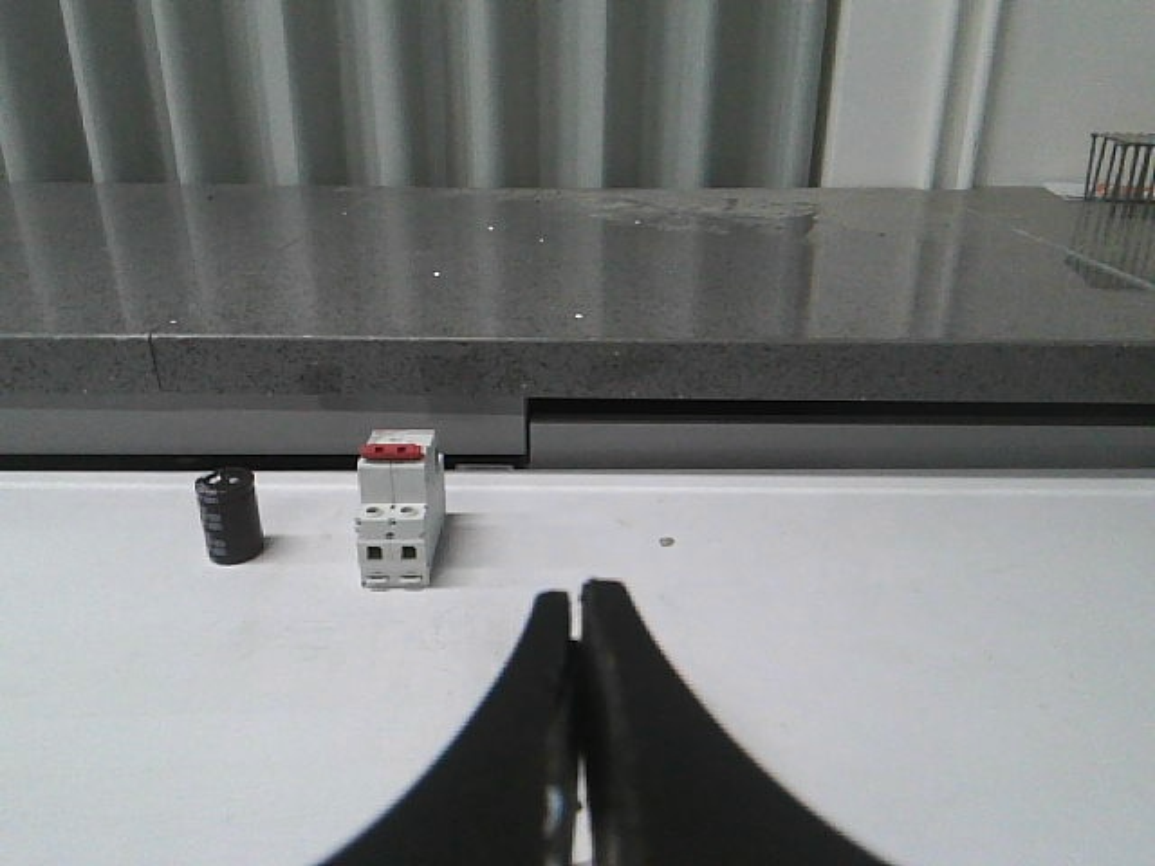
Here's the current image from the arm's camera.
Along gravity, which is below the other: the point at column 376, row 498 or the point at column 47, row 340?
The point at column 376, row 498 is lower.
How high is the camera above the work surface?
The camera is at 27.4 cm.
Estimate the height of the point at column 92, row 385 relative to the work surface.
Its height is 6.9 cm.
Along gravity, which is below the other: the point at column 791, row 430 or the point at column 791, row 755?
It's the point at column 791, row 755.
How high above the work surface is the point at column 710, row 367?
Its height is 7.9 cm.
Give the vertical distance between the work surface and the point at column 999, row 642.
Its height is 0.0 cm.
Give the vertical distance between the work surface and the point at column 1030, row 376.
Its height is 7.4 cm.
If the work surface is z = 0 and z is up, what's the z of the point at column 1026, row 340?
Its height is 9.5 cm.
